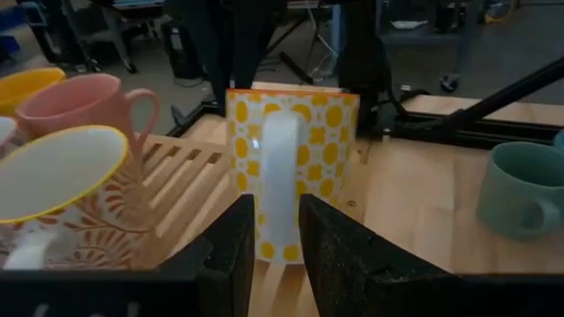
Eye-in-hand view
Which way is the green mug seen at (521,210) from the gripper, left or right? Right.
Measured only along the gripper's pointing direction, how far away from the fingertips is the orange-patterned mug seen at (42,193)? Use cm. ~7.6 centimetres.
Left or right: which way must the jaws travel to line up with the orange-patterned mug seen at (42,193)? Left.
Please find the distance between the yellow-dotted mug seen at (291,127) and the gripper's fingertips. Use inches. ~2.3 inches.
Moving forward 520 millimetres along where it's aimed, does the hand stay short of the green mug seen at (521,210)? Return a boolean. False
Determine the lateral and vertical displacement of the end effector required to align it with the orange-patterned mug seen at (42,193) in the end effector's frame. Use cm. Left: 13.7 centimetres; down: 3.2 centimetres.
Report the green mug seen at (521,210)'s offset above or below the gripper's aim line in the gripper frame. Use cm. Down: 13.3 centimetres.
